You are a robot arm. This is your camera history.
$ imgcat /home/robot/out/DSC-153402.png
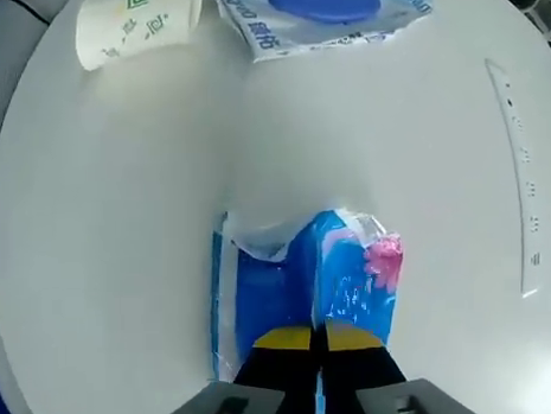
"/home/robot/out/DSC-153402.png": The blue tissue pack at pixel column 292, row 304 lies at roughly 12.4 cm from the camera.
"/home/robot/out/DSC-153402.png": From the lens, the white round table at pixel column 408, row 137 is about 17.6 cm away.
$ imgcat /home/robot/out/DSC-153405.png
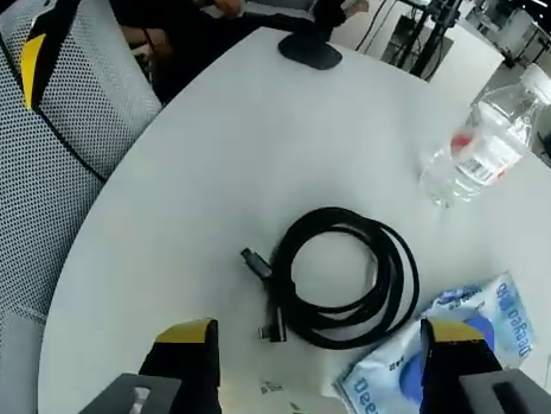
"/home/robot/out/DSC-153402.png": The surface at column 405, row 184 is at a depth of 17.0 cm.
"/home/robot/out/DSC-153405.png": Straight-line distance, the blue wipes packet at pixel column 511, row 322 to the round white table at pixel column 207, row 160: 33.2 cm.
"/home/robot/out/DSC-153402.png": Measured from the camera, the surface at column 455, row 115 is 18.6 cm away.
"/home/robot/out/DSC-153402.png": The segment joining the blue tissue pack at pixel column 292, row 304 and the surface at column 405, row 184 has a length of 12.1 cm.
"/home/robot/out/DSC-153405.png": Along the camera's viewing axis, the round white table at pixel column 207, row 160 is 22.3 cm out.
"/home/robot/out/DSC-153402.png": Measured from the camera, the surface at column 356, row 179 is 16.6 cm away.
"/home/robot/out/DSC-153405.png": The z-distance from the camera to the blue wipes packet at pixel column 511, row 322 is 14.0 cm.
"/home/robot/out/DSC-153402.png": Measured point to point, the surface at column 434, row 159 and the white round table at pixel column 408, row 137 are 3.0 cm apart.
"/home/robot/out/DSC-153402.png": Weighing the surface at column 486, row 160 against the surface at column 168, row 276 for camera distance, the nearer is the surface at column 168, row 276.
